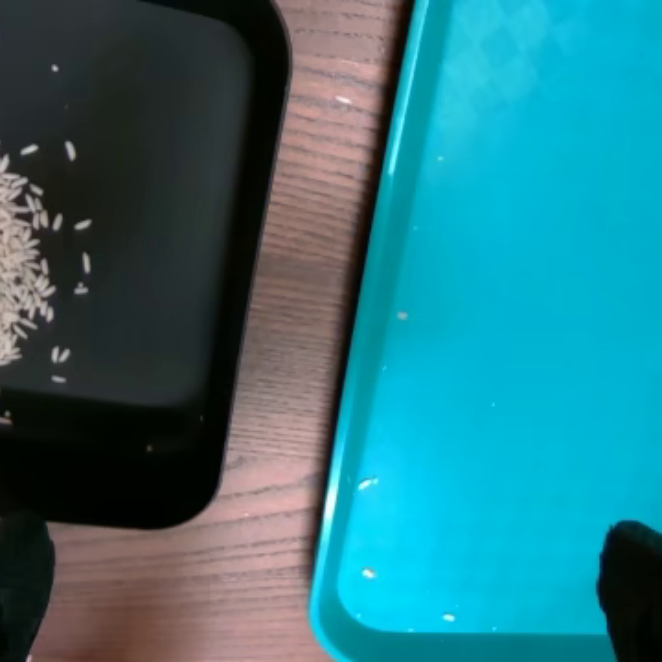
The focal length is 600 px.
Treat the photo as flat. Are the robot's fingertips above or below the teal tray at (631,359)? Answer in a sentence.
In the photo, the robot's fingertips are below the teal tray at (631,359).
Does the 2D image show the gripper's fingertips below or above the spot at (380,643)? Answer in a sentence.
In the 2D image, the gripper's fingertips are above the spot at (380,643).
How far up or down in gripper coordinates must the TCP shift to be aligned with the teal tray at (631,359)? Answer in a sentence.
You'd move 0.054m down.
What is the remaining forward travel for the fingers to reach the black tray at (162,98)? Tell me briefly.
0.145m forward.
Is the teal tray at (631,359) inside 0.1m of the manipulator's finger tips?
no
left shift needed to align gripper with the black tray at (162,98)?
yes
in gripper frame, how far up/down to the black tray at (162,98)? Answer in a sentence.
Go 0.055m up.
